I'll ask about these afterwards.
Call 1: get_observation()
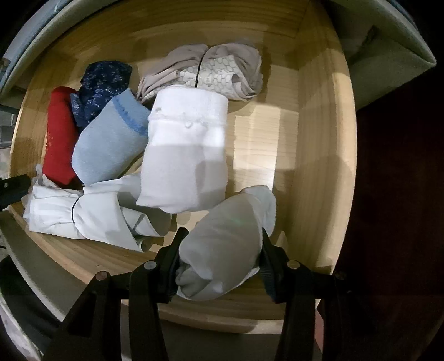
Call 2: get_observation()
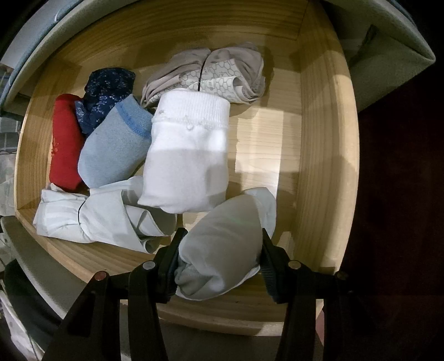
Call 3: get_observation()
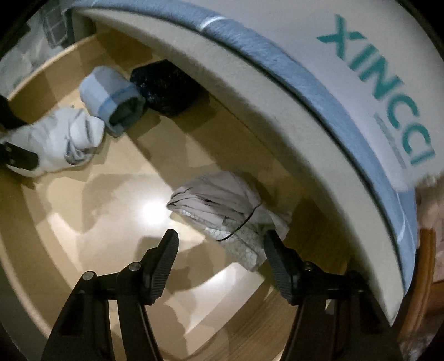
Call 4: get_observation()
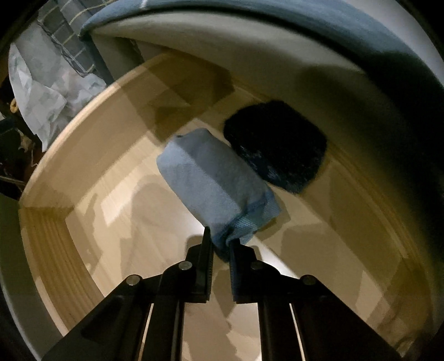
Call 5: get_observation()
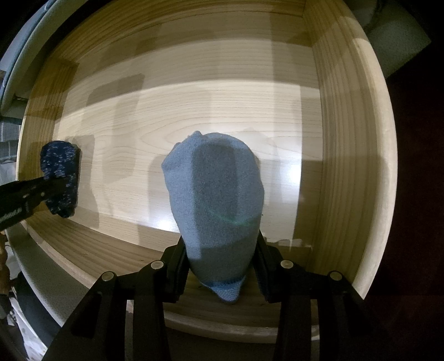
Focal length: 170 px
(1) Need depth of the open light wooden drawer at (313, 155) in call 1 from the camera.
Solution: Estimated at 4.3 inches.
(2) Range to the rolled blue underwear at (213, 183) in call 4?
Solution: Roughly 4.1 inches from the viewpoint.
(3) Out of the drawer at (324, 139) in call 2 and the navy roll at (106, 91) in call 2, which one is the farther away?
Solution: That's the navy roll.
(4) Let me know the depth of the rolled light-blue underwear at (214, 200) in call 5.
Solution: The rolled light-blue underwear at (214, 200) in call 5 sits about 3.0 inches away.
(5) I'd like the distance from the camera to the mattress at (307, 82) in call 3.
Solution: I'd say 1.9 inches.
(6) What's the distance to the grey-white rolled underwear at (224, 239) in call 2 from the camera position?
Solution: Depth: 3.5 inches.
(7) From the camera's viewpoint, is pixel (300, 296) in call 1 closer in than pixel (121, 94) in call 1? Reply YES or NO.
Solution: YES
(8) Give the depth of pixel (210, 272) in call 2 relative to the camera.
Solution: Roughly 3.0 inches.
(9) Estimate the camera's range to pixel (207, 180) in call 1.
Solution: About 4.3 inches from the camera.
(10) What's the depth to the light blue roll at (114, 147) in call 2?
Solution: It's roughly 4.5 inches from the lens.
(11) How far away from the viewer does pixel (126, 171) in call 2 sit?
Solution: It's roughly 5.1 inches from the lens.
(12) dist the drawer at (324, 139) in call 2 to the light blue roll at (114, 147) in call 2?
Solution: 6.1 inches or so.
